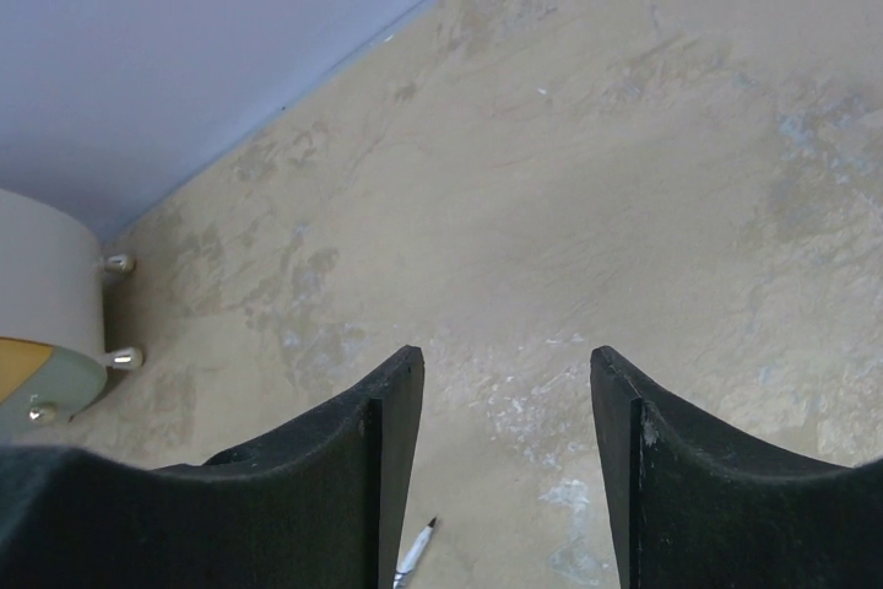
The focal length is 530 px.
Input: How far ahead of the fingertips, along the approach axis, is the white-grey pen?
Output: 9 mm
